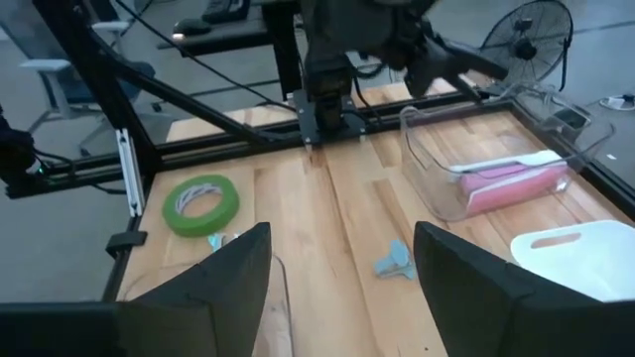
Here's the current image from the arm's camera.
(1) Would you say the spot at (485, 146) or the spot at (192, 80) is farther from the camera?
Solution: That's the spot at (192, 80).
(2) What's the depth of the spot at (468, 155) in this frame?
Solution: Maybe 0.57 metres.
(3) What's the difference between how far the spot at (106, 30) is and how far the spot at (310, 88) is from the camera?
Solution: About 1.59 metres further away.
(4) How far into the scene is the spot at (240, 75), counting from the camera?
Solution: Roughly 2.63 metres.
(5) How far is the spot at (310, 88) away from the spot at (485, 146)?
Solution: Close to 0.34 metres.
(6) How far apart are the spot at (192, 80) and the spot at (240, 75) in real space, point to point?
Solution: About 0.44 metres.
